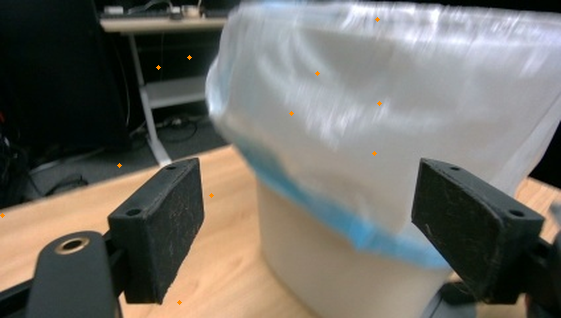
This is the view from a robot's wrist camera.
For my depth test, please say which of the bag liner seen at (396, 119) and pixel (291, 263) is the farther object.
Pixel (291, 263).

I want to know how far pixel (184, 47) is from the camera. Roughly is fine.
1680 mm.

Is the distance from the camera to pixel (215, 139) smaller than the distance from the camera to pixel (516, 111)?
No.

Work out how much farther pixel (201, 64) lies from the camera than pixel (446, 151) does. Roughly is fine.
1682 mm.

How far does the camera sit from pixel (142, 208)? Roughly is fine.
66 mm.

